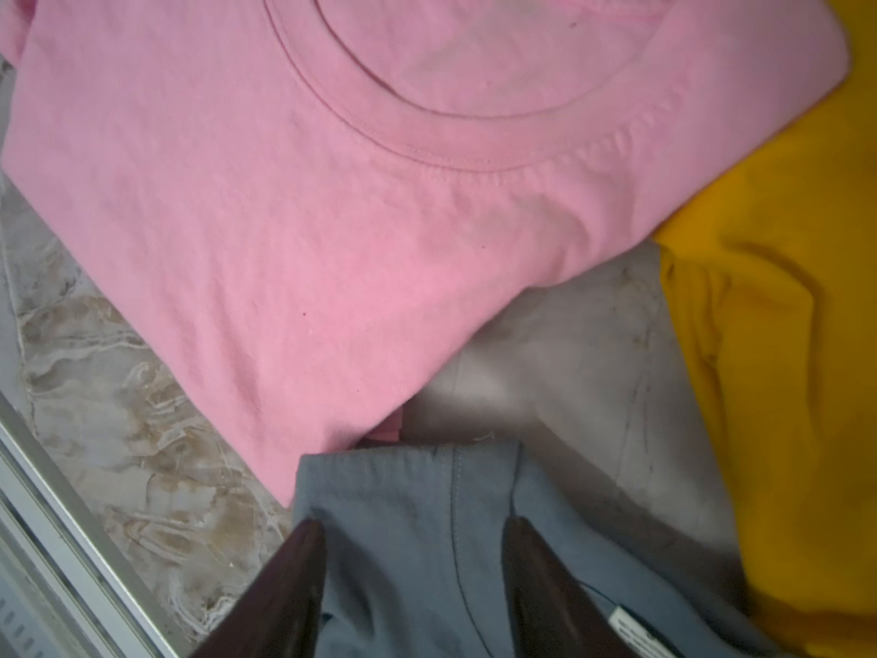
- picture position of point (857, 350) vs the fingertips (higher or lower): Higher
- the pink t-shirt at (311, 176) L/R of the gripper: Left
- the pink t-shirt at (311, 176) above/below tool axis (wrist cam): 72 millimeters up
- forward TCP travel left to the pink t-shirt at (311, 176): 97 millimeters
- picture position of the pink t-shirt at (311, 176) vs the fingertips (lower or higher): Higher
